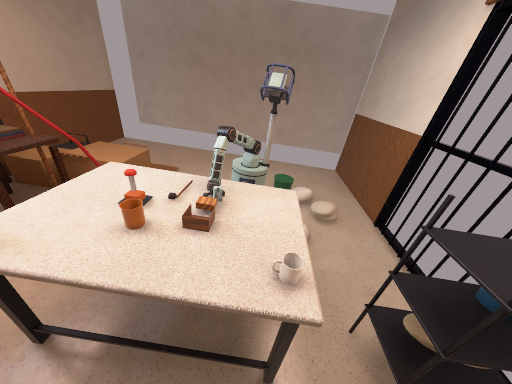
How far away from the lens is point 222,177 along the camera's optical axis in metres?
3.372

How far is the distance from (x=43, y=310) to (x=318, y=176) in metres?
4.022

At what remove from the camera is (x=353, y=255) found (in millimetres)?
2132

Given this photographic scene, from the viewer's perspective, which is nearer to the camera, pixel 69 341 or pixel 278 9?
pixel 69 341

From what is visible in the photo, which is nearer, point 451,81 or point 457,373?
point 457,373

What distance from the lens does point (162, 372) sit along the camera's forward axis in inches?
43.50

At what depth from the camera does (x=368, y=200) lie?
2.951 meters

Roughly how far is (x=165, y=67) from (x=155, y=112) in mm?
1259

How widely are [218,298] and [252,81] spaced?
5489 mm

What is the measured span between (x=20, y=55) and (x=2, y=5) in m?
0.490

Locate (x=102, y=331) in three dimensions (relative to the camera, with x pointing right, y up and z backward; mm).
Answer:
(-992, -902, -1234)

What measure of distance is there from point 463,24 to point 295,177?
266.0 centimetres

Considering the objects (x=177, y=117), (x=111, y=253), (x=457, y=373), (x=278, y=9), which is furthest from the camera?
(x=177, y=117)

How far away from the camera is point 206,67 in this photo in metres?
5.007

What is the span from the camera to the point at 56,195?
3.605 feet

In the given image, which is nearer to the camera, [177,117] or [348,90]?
[348,90]

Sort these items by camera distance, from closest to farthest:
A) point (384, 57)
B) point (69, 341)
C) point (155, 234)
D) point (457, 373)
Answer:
point (155, 234), point (457, 373), point (69, 341), point (384, 57)

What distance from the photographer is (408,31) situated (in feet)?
8.664

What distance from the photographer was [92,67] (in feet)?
11.414

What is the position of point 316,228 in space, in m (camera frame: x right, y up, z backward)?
(0.781, -0.471, -2.466)

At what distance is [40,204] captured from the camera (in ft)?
3.337

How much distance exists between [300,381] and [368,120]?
3649mm

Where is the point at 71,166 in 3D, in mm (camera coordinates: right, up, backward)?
(-2174, 301, -2250)
